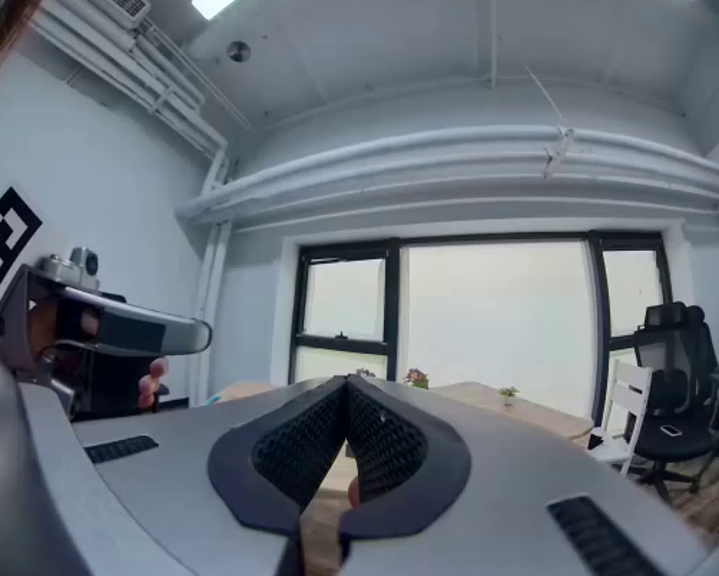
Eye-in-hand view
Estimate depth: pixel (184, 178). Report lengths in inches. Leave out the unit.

65.3

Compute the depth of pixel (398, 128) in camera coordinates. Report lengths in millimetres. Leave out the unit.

1528

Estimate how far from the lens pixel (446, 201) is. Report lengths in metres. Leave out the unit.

1.417

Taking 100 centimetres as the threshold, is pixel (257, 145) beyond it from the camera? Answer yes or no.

yes

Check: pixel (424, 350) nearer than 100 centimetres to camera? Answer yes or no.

no

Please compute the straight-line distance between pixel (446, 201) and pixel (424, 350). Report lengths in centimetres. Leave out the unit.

112.9

